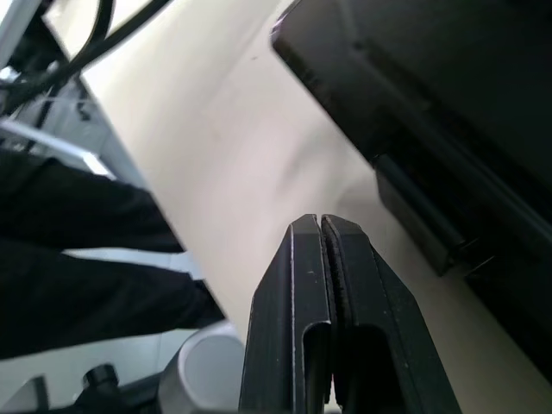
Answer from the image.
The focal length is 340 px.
Find a black latch. Give the pixel, then the depth in cm. Answer: 422,224, 8.2 cm
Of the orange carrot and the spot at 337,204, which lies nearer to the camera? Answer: There isn't an orange carrot in this view.
Estimate depth: the spot at 260,323. Give it in cm. Answer: 6.1 cm
Compute the depth of the spot at 278,170 in camera coordinates. Give it in cm. Answer: 14.0 cm
